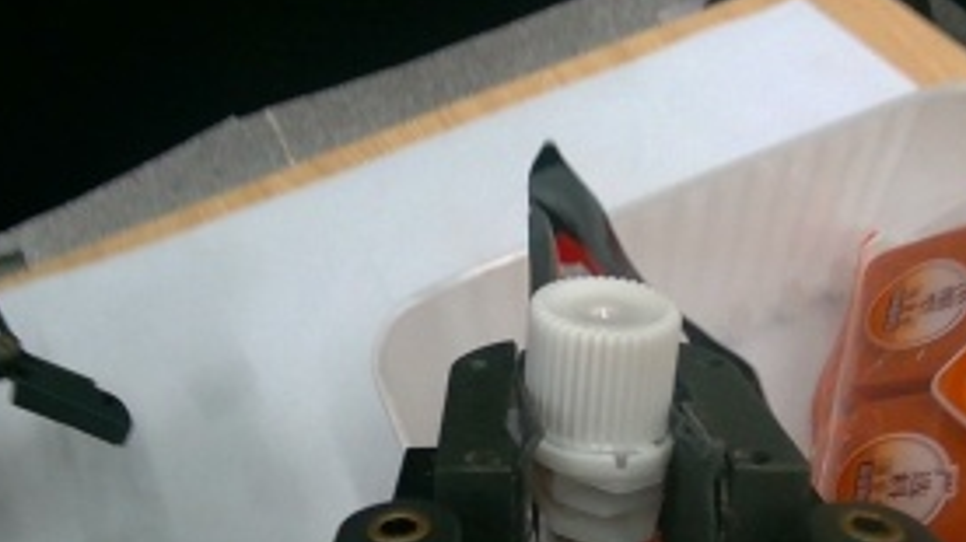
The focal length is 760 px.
For the white ribbed screw cap at <607, 323>, the width is 1.7 centimeters.
Judging from the image, the white ribbed screw cap at <607, 323> is about 2.7 centimeters long.
